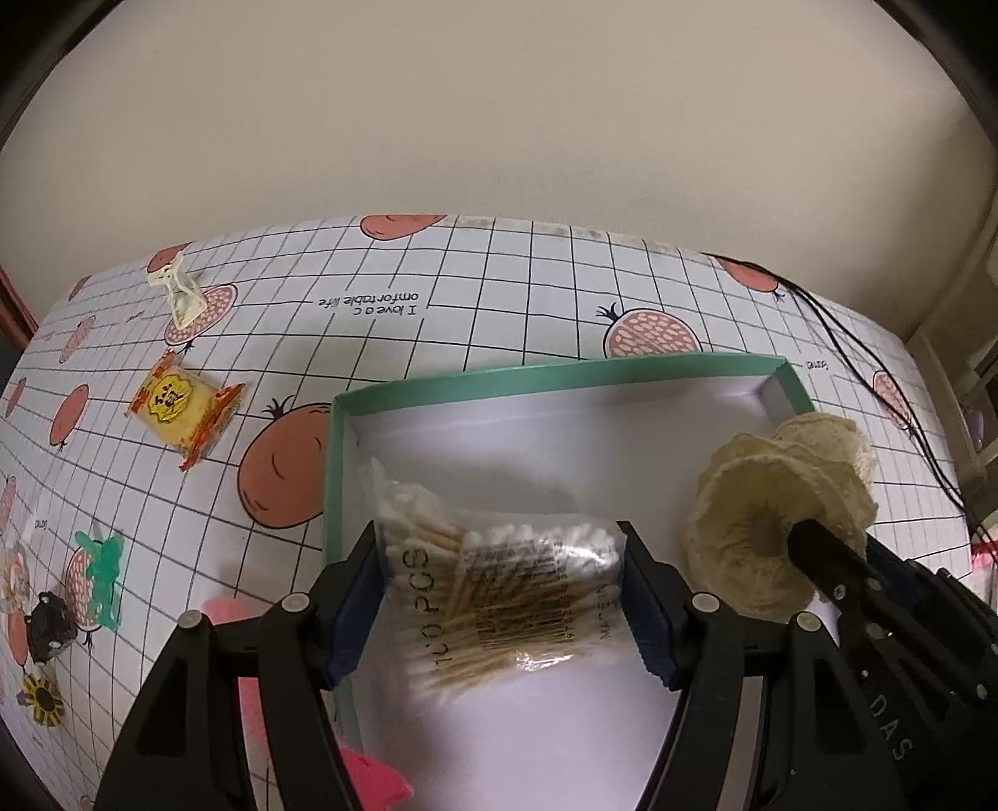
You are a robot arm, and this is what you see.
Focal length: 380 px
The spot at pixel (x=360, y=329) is 0 inches above the tabletop.
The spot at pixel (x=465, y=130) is 2 inches above the tabletop.
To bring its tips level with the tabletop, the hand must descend 1 inch.
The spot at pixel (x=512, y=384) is 1 inch above the tabletop.
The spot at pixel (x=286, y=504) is 0 inches above the tabletop.
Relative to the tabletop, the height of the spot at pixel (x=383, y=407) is 1 inch.
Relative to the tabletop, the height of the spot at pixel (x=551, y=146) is 2 inches.
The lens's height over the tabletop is 6 inches.
